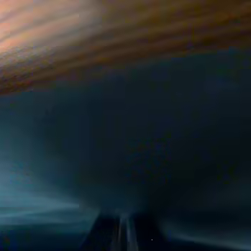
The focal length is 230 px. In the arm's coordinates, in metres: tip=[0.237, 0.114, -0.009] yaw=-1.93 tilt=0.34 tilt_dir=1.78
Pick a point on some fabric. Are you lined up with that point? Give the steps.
Fabric: pixel (183, 144)
Spot straight below the gripper: (126, 202)
Offset right in the picture ≈ 0.018 m
Offset up in the picture ≈ 0.037 m
Picture right, in the arm's axes = (cos(yaw), sin(yaw)) = (cos(-1.93), sin(-1.93)) = (-0.352, -0.936)
Picture up, in the arm's axes = (-sin(yaw), cos(yaw)) = (0.936, -0.352)
Move = offset right × picture right + offset up × picture up = 0.018 × (-0.352, -0.936) + 0.037 × (0.936, -0.352) = (0.028, -0.030) m
Target = tip + move = (0.237, 0.114) + (0.028, -0.030) = (0.265, 0.084) m
Distance to move = √(0.028² + (-0.030)²) = 0.041 m
Lined up (within 0.02 m)? 0.041 ≥ 0.02, so no
